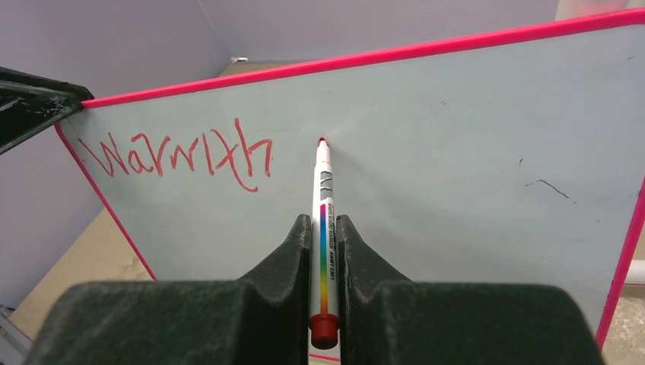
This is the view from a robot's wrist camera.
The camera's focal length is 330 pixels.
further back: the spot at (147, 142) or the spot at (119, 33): The spot at (119, 33)
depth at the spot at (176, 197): 11 in
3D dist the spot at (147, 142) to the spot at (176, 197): 2 in
